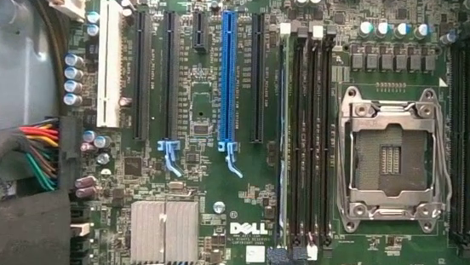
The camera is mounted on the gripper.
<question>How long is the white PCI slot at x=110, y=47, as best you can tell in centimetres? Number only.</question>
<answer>8.6</answer>
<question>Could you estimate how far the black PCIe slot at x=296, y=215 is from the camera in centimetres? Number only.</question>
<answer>23.6</answer>
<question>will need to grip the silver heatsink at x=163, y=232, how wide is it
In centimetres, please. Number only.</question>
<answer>4.4</answer>
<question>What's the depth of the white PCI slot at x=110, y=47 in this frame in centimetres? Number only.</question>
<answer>22.8</answer>
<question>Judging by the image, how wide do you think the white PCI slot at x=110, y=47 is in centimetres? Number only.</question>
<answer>1.5</answer>
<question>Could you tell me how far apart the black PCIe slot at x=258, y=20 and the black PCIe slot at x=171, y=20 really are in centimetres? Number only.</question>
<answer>6.0</answer>
